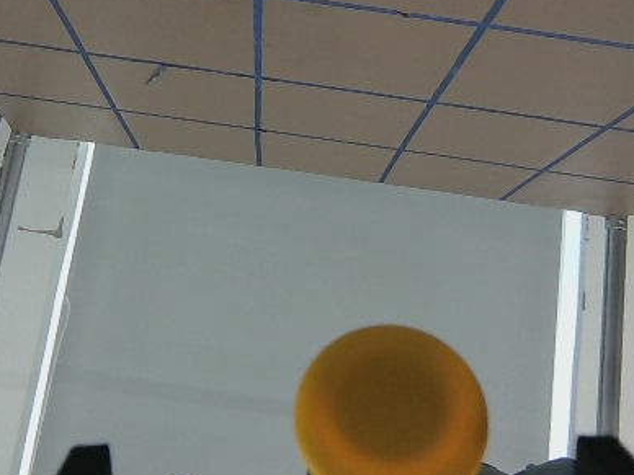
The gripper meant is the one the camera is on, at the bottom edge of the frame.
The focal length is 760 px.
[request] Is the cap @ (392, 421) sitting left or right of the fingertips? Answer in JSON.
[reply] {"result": "right"}
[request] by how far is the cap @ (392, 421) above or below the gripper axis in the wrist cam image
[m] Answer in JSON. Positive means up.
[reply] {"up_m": 0.010}
